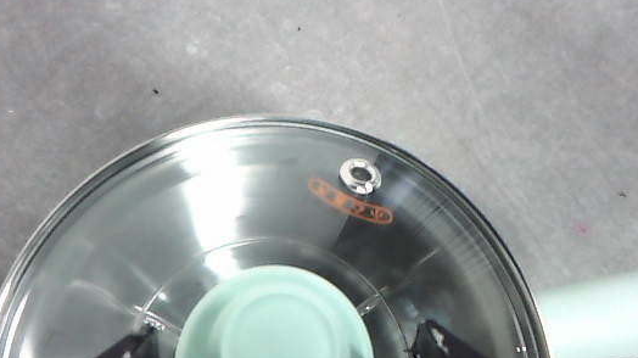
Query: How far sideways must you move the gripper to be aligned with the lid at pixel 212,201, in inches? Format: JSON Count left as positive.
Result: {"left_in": 1.0}
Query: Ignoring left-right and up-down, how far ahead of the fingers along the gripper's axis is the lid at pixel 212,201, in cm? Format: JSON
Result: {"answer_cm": 6.0}
